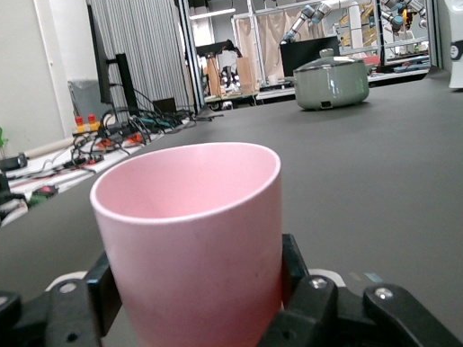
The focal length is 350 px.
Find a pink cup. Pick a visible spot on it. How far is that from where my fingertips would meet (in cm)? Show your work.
Where the fingertips would meet: at (206, 266), depth ≈ 16.4 cm
Pink cup: at (181, 259), depth ≈ 9.8 cm
Ahead = object depth - fingertip depth = 9.8 - 16.4 = -6.6 cm
Right of the fingertips ≈ -0.3 cm
Down from the fingertips ≈ -2.7 cm
Straight-line distance = √(ahead² + right² + down²) = √((-6.6)² + (-0.3)² + (-2.7)²) = 7.1 cm
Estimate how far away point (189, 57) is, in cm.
177.3
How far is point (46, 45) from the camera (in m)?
2.49
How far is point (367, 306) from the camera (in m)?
0.11
